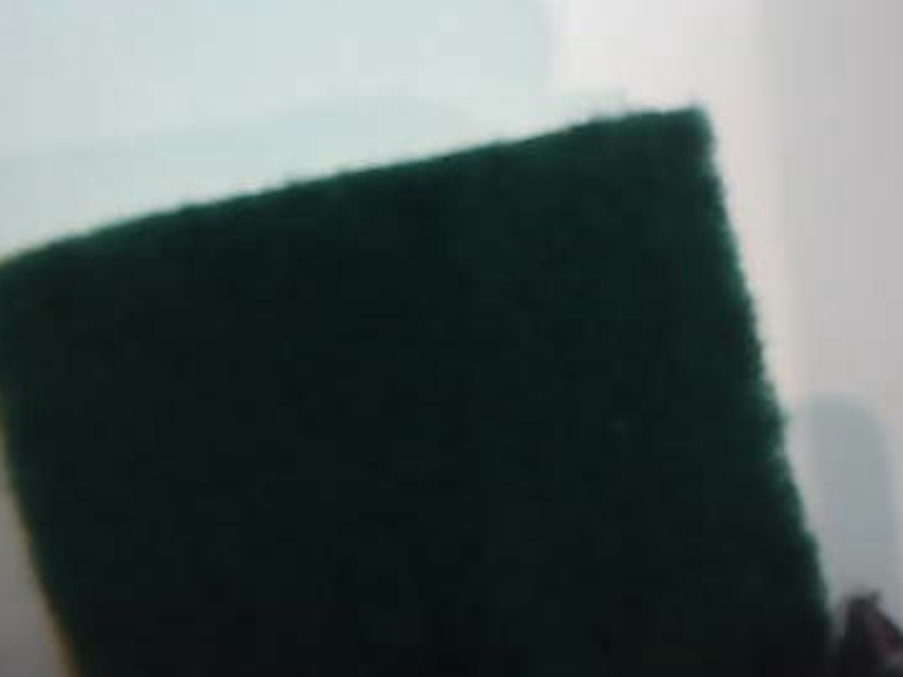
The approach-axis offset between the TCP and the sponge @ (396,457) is 0.2 inches.
